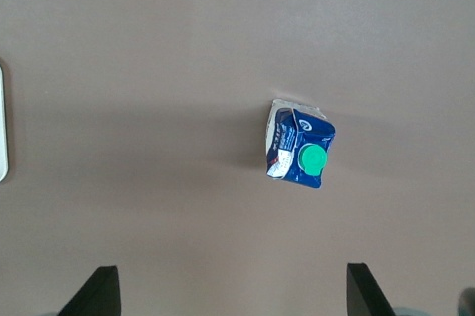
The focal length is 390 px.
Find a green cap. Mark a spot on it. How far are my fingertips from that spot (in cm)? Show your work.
Where the fingertips would meet: at (233, 270), depth ~ 16.4 cm
Green cap: at (312, 158), depth ~ 43.0 cm
Forward = object depth - fingertip depth = 43.0 - 16.4 = 26.6 cm
Right of the fingertips ~ 7.1 cm
Down from the fingertips ~ -2.9 cm
Total distance = sqrt(forward**2 + right**2 + down**2) = sqrt(26.6**2 + 7.1**2 + (-2.9)**2) = 27.7 cm
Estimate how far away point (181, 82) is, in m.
0.613
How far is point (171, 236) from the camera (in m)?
0.661
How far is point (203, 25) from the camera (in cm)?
59.7
